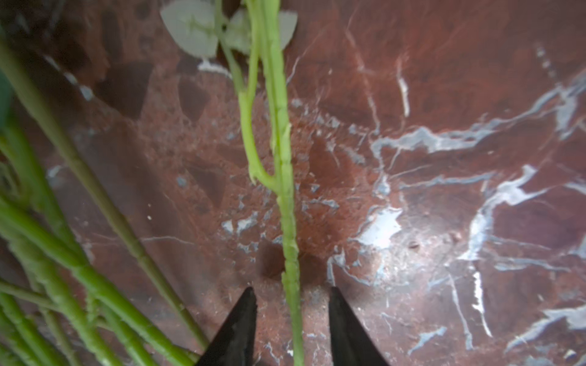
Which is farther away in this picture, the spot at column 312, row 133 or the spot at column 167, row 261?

the spot at column 167, row 261

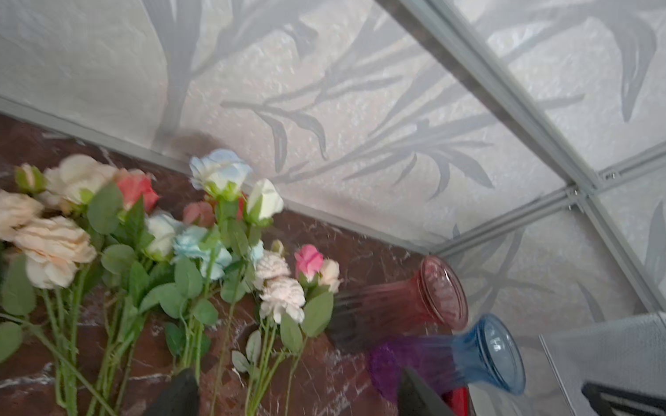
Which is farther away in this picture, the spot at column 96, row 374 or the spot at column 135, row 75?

the spot at column 135, row 75

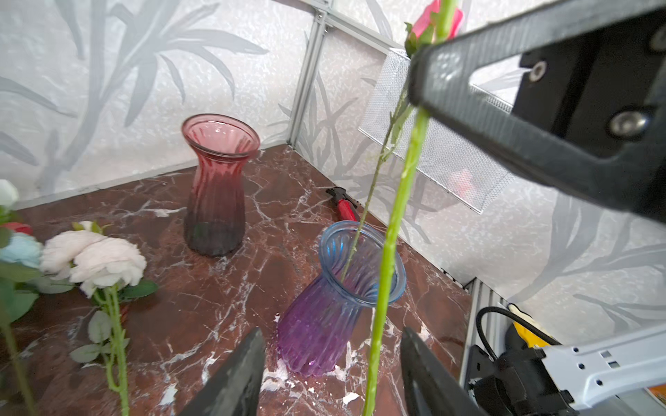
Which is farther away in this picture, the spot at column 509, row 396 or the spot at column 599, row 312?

the spot at column 599, row 312

